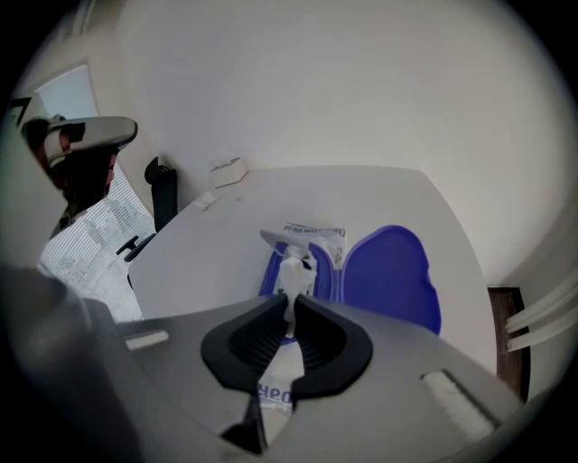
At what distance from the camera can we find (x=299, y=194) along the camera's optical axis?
0.32m

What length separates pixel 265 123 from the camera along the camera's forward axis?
0.39 meters

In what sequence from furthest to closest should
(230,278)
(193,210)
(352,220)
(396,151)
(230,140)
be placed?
(230,140), (193,210), (396,151), (352,220), (230,278)

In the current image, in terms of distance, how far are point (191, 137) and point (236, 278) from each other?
735 millimetres

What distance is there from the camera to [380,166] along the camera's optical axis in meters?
0.36

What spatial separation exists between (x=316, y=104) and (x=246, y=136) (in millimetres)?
279

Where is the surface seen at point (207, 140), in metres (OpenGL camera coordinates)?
(-0.387, 0.390, -0.497)

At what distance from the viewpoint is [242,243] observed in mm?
231

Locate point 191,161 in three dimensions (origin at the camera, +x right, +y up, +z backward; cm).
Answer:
(-56.1, 36.4, -61.2)

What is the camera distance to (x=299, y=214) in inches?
10.35

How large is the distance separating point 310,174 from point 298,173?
0.152ft

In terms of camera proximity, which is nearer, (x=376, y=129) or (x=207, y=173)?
(x=376, y=129)

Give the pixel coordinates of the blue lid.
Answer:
[393,276]

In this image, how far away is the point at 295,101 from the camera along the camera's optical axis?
0.31 m

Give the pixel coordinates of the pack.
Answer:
[311,237]

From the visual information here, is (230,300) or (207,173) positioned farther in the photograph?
(207,173)

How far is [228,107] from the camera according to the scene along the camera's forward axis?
37.1 centimetres

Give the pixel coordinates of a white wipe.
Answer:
(293, 272)

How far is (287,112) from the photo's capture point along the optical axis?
343 mm

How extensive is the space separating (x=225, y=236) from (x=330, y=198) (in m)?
0.23
